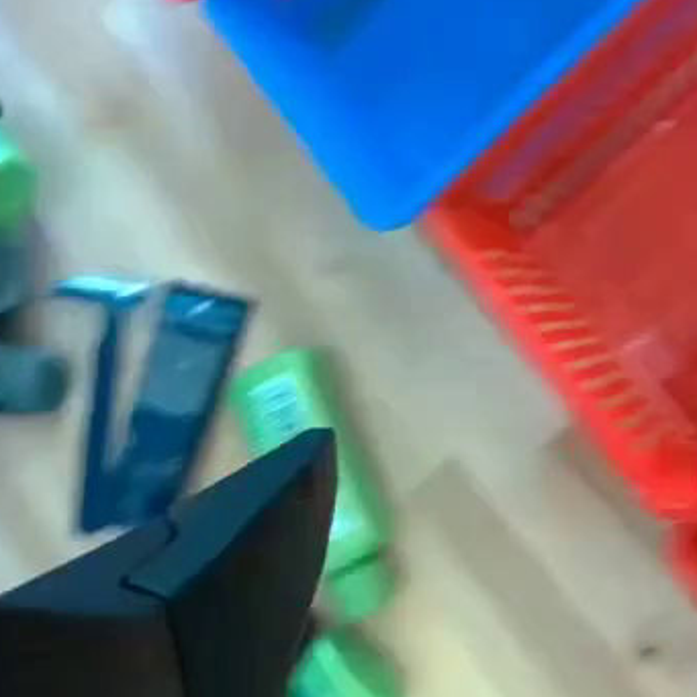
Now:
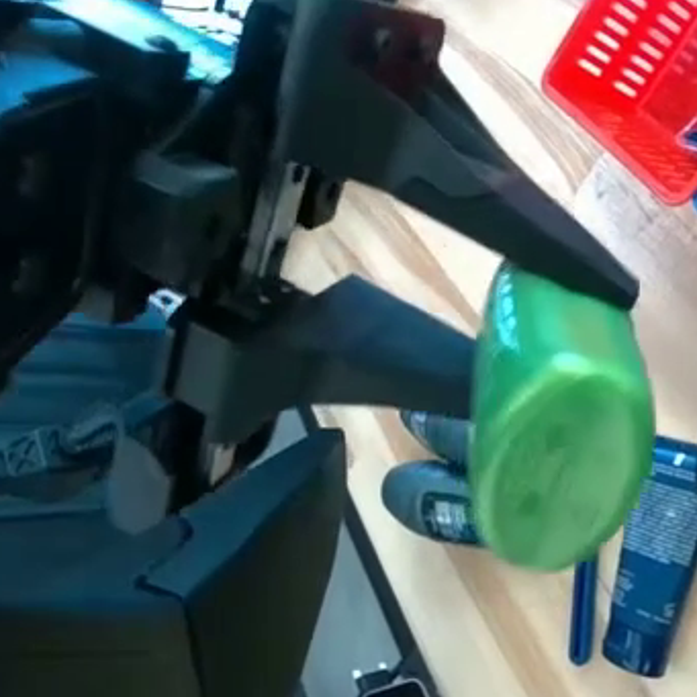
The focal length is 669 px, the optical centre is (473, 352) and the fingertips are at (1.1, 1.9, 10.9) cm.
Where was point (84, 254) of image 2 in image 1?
out of view
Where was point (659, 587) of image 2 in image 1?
[168, 439]
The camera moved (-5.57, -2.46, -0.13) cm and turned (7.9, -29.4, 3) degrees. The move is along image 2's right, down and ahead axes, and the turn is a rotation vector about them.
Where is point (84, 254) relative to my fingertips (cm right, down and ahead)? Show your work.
In image 1: out of view, so can't triangulate
Depth by eye ≈ 12.7 cm
Right of the camera = (x - centre x) × depth / focal length = (84 - 473) × 12.7 / 669 = -7.4 cm
Down from the camera = (y - centre y) × depth / focal length = (254 - 352) × 12.7 / 669 = -1.9 cm
Offset = (right, down, depth) - fingertips = (-7.4, -1.9, 12.7) - (1.1, 1.9, 10.9) = (-8.5, -3.8, 1.8) cm
Is that point where the fingertips would close? no
